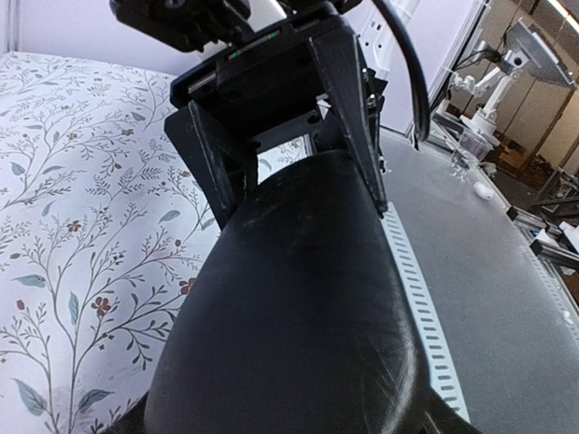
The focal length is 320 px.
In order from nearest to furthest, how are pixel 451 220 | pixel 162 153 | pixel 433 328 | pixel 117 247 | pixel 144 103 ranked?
pixel 117 247 < pixel 433 328 < pixel 162 153 < pixel 144 103 < pixel 451 220

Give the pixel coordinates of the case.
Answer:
(293, 302)

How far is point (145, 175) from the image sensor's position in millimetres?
326

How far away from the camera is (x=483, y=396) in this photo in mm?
238

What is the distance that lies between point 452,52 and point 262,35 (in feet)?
2.107

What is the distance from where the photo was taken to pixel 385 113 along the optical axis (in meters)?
0.700

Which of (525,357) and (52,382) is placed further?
(525,357)

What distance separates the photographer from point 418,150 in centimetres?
69.3

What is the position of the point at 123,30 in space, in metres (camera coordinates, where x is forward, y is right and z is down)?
(0.523, -0.346, -0.388)

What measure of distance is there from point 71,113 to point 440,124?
1098 millimetres

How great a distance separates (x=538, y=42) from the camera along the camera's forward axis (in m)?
0.442

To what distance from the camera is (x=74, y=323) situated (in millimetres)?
183

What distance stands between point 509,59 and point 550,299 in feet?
1.977

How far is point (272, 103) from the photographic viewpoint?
0.164 metres

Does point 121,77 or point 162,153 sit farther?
point 121,77

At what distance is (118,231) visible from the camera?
0.257 meters

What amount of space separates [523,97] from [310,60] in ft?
16.469

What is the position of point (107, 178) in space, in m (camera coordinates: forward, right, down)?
(0.300, -0.193, -0.040)
